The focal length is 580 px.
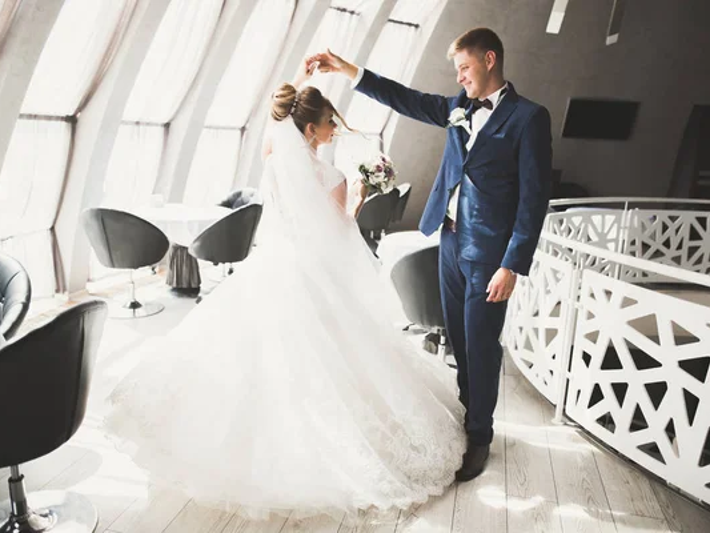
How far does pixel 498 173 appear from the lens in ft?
8.13

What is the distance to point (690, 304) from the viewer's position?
2.50 meters

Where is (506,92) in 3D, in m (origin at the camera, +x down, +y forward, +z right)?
(-0.74, 2.45, 0.65)

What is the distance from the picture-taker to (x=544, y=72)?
9.81 metres

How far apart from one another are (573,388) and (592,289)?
0.57 meters

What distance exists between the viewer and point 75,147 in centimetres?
518

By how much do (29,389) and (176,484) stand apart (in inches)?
31.1

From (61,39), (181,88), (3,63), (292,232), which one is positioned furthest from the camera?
(181,88)

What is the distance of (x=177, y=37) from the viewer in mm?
6009

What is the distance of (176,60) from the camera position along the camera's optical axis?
20.2 ft

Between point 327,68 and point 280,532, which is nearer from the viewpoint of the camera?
point 280,532

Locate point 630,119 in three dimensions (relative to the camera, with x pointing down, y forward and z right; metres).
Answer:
(-2.55, 9.92, 4.79)

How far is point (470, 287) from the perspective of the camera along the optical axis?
2.64m

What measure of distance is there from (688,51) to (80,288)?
9754mm

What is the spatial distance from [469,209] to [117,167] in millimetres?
4545

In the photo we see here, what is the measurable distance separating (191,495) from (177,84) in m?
5.08

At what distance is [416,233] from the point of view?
187 inches

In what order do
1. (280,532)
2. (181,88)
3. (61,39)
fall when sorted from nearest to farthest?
(280,532)
(61,39)
(181,88)

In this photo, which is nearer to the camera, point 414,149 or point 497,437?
point 497,437

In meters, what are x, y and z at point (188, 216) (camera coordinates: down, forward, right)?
(-0.43, 5.00, -1.44)

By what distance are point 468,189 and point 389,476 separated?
1.28 m

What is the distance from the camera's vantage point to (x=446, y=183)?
2.70 meters

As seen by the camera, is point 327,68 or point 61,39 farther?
point 61,39
